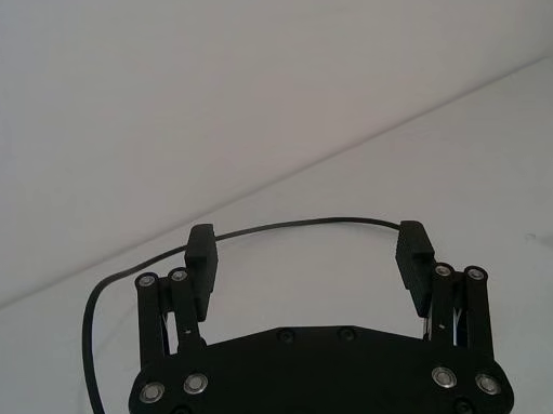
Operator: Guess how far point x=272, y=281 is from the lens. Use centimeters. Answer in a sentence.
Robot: From the viewpoint of this photo, point x=272, y=281 is 36.9 cm away.
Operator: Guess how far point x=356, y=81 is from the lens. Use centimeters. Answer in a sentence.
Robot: From the viewpoint of this photo, point x=356, y=81 is 53.3 cm away.
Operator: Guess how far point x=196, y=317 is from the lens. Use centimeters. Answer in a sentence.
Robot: From the viewpoint of this photo, point x=196, y=317 is 13.9 cm away.
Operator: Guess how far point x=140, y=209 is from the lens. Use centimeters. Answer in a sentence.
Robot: From the viewpoint of this photo, point x=140, y=209 is 44.6 cm away.
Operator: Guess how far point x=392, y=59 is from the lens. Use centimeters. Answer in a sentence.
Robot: From the viewpoint of this photo, point x=392, y=59 is 54.9 cm away.
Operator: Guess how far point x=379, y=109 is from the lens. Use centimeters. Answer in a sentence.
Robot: From the viewpoint of this photo, point x=379, y=109 is 56.9 cm away.
